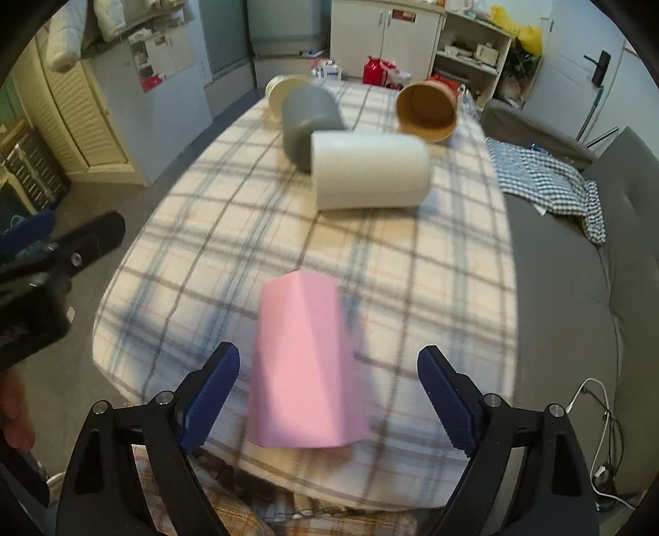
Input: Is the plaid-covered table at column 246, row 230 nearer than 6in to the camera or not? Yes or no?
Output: No.
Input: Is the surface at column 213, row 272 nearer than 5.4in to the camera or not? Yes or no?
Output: No.
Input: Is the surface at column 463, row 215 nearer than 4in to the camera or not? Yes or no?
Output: No.
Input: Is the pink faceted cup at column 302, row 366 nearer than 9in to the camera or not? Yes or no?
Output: Yes.
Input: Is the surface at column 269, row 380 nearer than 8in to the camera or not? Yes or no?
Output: Yes.
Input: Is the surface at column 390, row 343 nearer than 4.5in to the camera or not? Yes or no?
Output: No.
